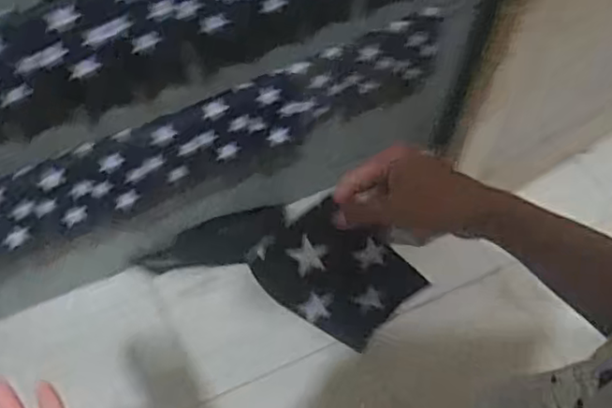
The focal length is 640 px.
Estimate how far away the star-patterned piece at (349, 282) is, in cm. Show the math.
Endpoints: (276, 227), (389, 319)
True size ≈ 13.1 cm
Size in the image = √((389 - 276)² + (319 - 227)²) = 146 px
Distance = focal length × true size / size in the image = 640 × 13.1 / 146 = 57.4 cm
